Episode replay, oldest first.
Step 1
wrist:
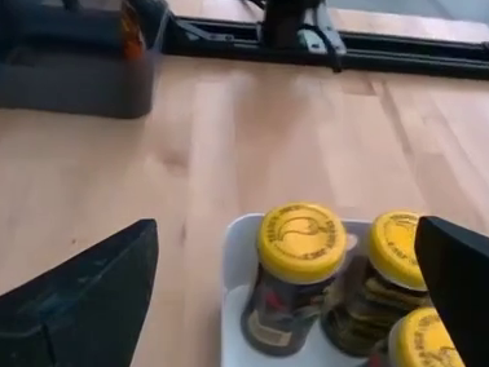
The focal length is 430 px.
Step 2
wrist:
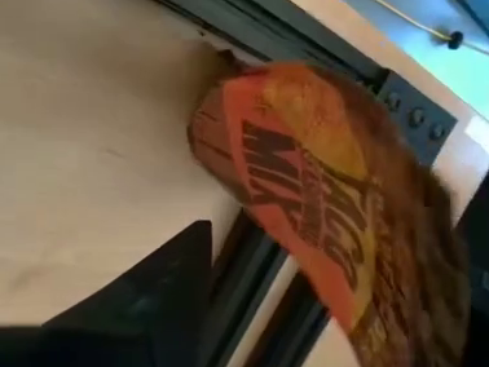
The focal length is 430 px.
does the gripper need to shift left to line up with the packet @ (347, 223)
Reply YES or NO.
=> NO
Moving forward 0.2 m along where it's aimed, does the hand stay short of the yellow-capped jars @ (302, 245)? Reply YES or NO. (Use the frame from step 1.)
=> NO
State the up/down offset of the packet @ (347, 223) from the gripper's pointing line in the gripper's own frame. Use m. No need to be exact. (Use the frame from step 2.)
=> That's 0.01 m up, gripper frame.
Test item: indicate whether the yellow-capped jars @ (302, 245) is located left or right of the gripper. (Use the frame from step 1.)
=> Right!
